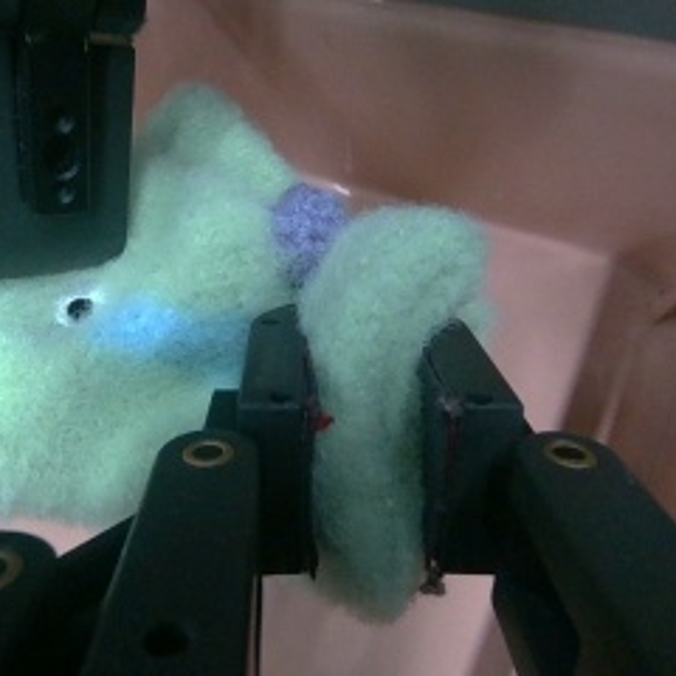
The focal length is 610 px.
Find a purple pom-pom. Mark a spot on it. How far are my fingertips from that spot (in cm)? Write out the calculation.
Where the fingertips would meet: pixel (347, 379), depth ≈ 11.4 cm
Purple pom-pom: pixel (311, 215), depth ≈ 9.6 cm
Forward = object depth - fingertip depth = 9.6 - 11.4 = -1.8 cm
Right of the fingertips ≈ -0.7 cm
Down from the fingertips ≈ -2.7 cm
Distance = sqrt(forward^2 + right^2 + down^2) = sqrt((-1.8)^2 + (-0.7)^2 + (-2.7)^2) = 3.3 cm
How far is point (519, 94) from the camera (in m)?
0.12
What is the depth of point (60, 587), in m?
0.06
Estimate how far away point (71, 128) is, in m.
0.07
